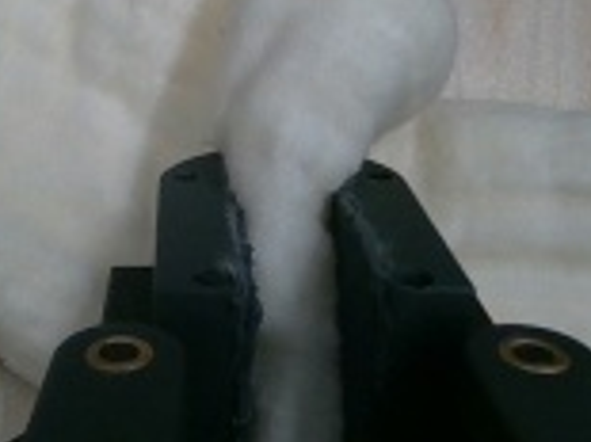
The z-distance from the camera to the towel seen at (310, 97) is 0.112 meters.
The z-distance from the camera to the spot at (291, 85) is 0.112 meters.
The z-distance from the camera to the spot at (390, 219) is 0.091 meters.
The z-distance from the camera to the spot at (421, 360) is 0.080 meters.
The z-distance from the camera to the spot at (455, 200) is 0.112 meters.
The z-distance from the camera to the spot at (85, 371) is 0.068 meters.
